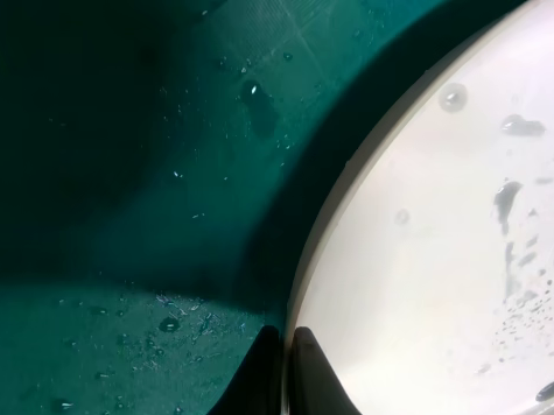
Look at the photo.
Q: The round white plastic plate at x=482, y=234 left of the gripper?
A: Nope
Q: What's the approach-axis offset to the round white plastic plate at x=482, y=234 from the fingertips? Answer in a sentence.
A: In the gripper's forward direction, the gap from the tips to the round white plastic plate at x=482, y=234 measures 2.7 cm.
